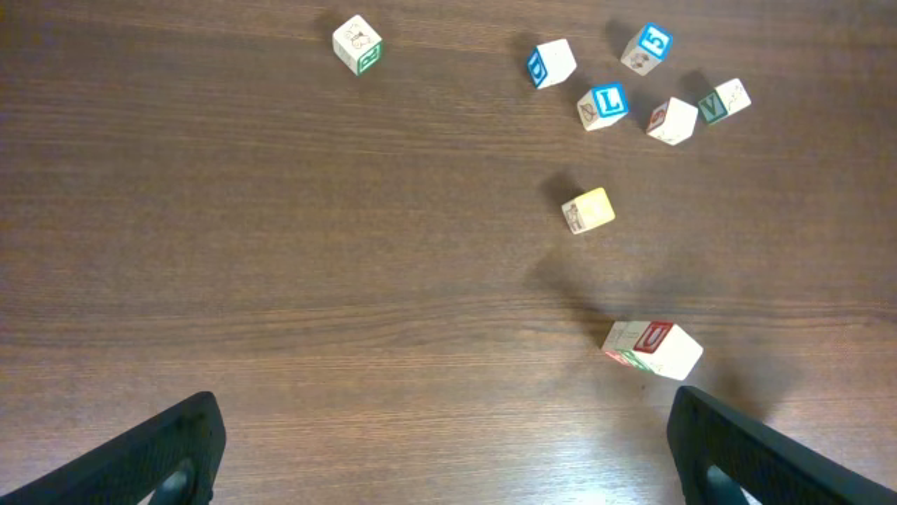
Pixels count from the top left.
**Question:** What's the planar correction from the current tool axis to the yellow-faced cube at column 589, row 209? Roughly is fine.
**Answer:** 124 millimetres to the right, 71 millimetres down

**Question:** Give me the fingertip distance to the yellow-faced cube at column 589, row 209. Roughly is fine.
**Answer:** 342 millimetres

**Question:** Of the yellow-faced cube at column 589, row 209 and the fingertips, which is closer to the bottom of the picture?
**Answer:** the fingertips

